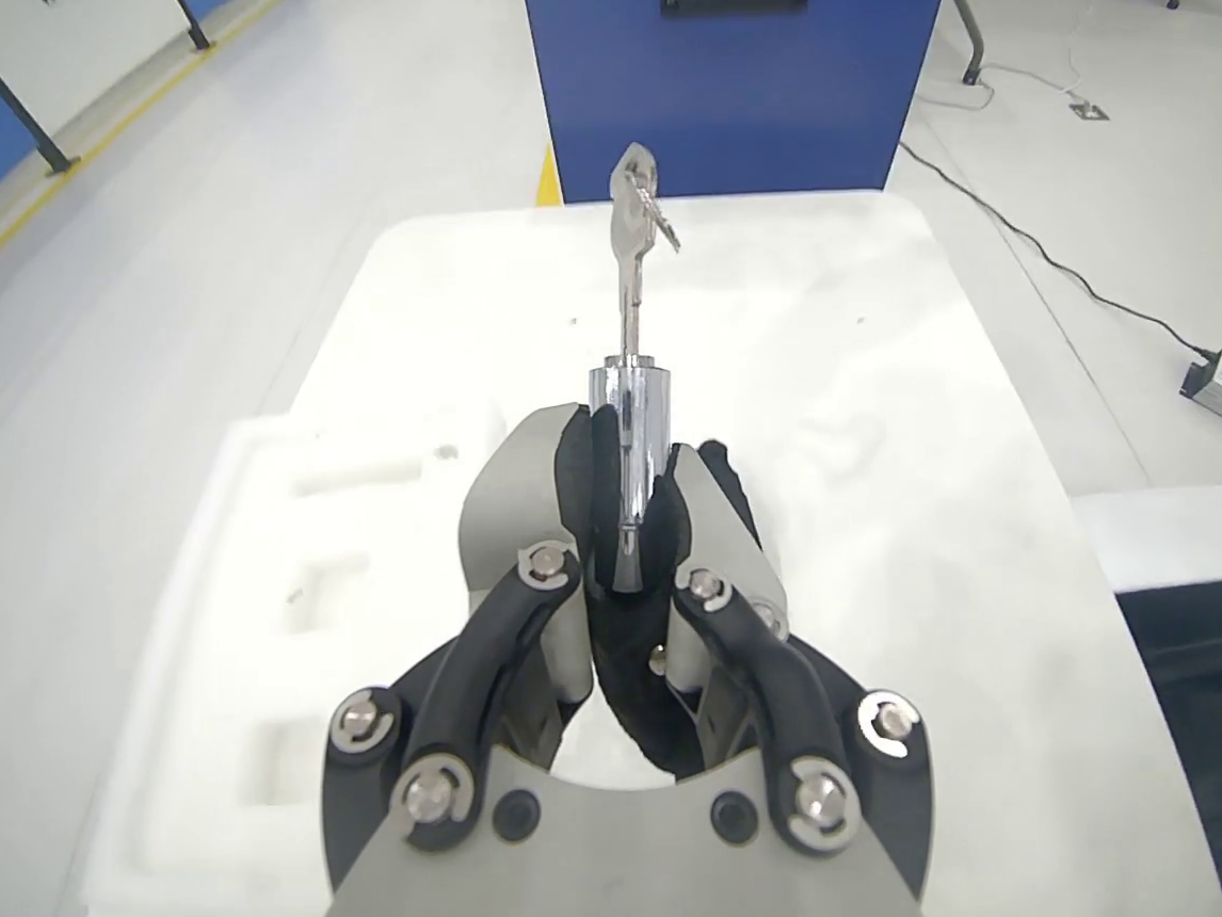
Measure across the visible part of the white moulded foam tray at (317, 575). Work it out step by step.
Physical size ≈ 28.3 cm
Edge pixels: (219, 910), (369, 429)
Size in pixels = √((369 - 219)² + (910 - 429)²) = 504 px
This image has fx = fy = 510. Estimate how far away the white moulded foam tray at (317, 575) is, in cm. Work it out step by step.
Distance = focal length · physical size / size in pixels = 510 · 28.3 / 504 = 28.6 cm
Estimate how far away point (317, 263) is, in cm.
155.0
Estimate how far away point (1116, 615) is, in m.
0.29
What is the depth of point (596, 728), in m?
0.28
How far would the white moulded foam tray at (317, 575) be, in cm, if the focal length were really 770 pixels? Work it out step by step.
Distance = focal length · physical size / size in pixels = 770 · 28.3 / 504 = 43.2 cm
